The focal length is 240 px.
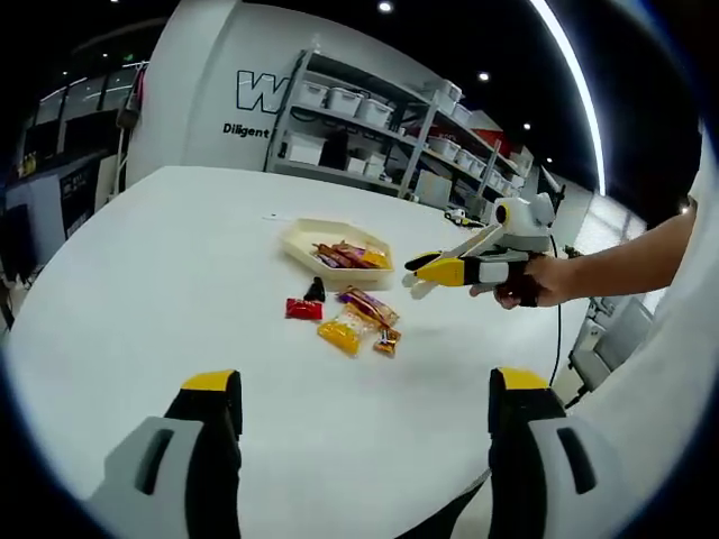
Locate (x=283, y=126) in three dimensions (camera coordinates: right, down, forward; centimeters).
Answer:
(-70.9, -125.9, 174.1)

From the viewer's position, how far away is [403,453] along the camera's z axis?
160 millimetres

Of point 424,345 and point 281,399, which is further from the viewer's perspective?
point 424,345

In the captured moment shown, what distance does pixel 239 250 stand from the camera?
35.7 centimetres

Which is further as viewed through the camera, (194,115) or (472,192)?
(472,192)

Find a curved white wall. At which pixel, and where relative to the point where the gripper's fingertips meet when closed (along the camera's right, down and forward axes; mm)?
[197,97], offset (-1627, -1730, 1286)

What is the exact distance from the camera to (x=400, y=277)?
45.7cm

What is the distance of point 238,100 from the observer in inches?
69.42

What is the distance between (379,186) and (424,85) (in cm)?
153.0

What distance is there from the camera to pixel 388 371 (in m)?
0.245

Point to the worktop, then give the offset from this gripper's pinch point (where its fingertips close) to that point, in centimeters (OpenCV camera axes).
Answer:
(169, 292), offset (-24.0, -2.1, 9.7)

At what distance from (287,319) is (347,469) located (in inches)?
7.09

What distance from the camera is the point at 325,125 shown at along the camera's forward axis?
7.720ft

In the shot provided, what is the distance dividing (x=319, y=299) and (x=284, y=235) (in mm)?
147

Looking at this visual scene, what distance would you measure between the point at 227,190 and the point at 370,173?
221.6 centimetres

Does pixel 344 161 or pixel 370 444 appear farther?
pixel 344 161

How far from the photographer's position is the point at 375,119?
2.023 metres

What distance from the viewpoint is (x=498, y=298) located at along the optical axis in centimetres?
27.5

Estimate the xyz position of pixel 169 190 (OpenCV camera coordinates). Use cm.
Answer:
(-56.9, -23.0, 49.1)
